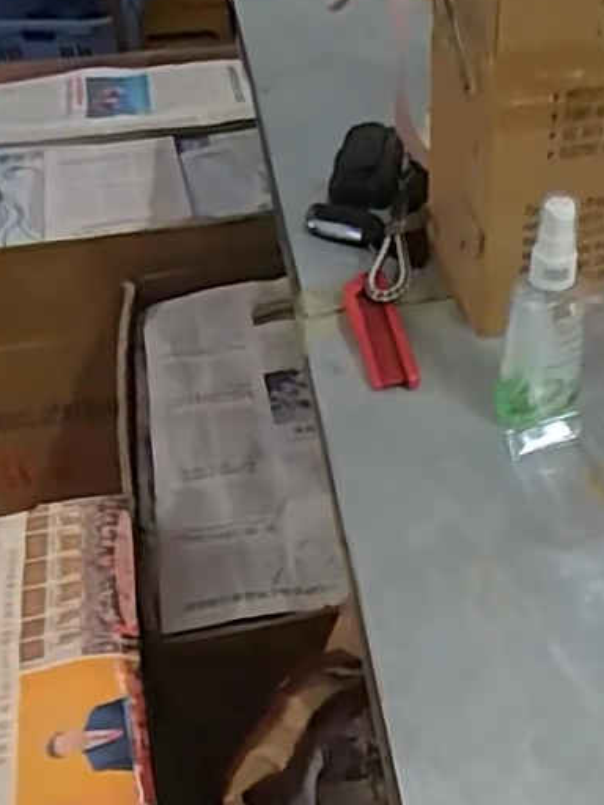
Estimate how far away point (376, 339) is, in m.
0.57
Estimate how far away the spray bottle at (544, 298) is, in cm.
48.1
